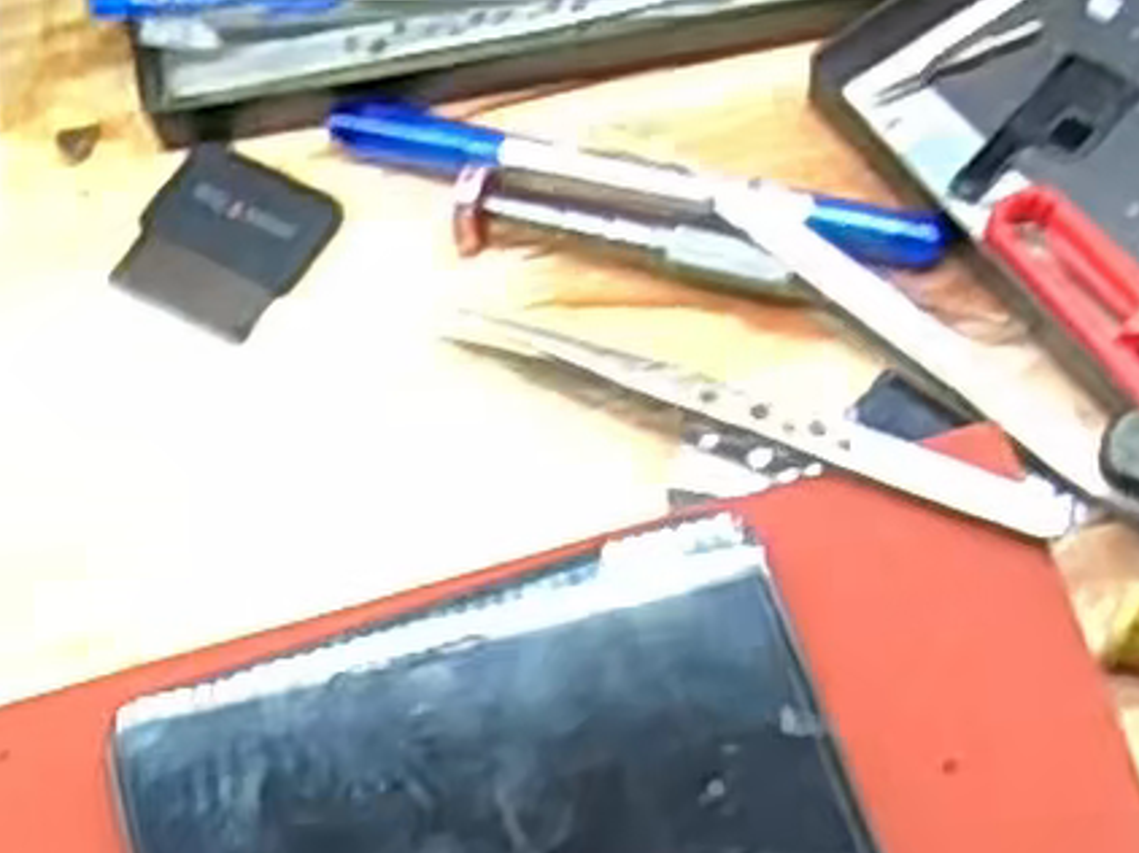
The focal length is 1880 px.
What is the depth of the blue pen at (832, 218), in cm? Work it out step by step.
Edges: (328, 120), (951, 253)
Real span parallel to the image plane ≈ 13.2 cm
Span in the image = √((951 - 328)² + (253 - 120)²) = 637 px
Depth = focal length · real span / span in the image = 1880 · 13.2 / 637 = 39.0 cm
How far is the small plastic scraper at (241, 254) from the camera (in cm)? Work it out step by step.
Edges: (147, 204), (302, 281)
Real span parallel to the image plane ≈ 3.7 cm
Span in the image = √((302 - 147)² + (281 - 204)²) = 173 px
Depth = focal length · real span / span in the image = 1880 · 3.7 / 173 = 40.2 cm
